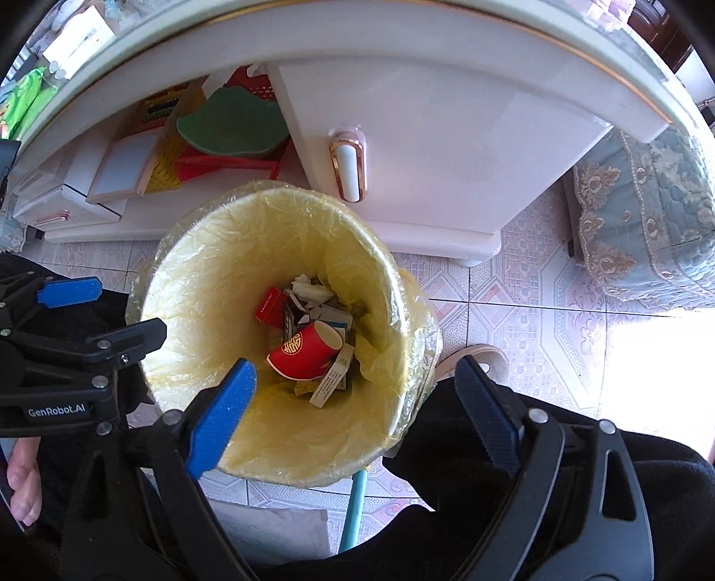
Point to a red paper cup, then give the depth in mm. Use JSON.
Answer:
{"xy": [304, 351], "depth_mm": 352}

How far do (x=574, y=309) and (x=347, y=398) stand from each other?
51.9cm

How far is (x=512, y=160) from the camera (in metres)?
0.206

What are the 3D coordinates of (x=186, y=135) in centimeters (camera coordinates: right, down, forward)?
(-25.6, -22.6, 30.3)

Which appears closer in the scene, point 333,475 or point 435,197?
point 333,475

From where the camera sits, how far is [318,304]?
43.5 cm

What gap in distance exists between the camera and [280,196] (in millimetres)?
209

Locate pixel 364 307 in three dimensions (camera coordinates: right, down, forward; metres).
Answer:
(0.008, 0.026, 0.356)

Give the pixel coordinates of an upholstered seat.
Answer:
(648, 215)

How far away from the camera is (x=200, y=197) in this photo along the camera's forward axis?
41.5 cm

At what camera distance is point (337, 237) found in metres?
0.210

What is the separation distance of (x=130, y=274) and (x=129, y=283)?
0.023 meters

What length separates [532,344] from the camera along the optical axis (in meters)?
0.460

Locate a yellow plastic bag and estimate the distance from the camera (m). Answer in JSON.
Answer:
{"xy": [210, 286], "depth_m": 0.282}

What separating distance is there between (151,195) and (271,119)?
0.301 m

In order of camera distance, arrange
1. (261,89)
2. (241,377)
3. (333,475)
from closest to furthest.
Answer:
(241,377), (333,475), (261,89)

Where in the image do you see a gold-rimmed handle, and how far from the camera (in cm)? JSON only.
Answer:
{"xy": [349, 168], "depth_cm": 23.8}

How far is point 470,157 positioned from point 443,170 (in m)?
0.034

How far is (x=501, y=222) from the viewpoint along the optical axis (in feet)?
1.109

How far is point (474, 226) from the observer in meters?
0.363

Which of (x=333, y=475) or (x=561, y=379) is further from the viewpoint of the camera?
(x=561, y=379)
